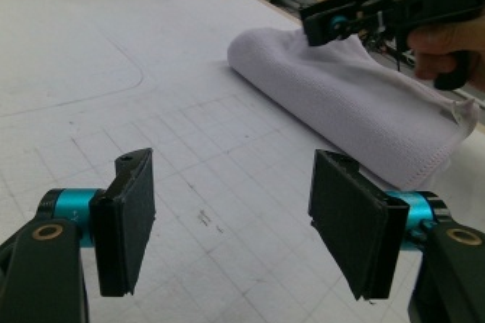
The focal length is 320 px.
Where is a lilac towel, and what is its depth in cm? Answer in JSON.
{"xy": [400, 126], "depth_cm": 21.8}
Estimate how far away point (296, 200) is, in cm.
19.1
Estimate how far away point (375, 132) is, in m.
0.22
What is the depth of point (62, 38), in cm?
25.4
